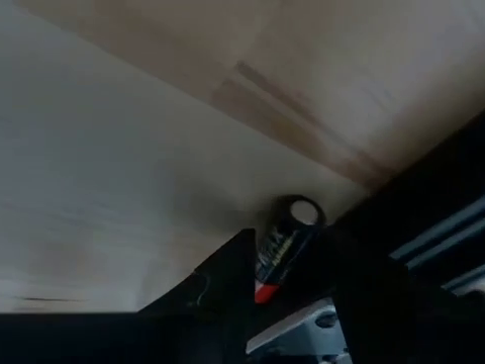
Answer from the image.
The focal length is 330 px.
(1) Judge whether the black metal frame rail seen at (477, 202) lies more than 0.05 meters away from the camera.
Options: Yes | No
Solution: Yes
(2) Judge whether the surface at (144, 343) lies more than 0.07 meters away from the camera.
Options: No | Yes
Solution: No
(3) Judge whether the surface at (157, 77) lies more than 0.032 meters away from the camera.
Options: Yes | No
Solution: Yes
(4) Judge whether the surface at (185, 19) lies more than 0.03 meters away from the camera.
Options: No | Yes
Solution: Yes
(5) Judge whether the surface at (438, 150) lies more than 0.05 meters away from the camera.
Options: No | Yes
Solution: Yes
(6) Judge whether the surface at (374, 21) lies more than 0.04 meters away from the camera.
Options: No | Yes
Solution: Yes
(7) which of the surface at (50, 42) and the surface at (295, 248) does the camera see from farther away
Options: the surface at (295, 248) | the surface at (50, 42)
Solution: the surface at (295, 248)
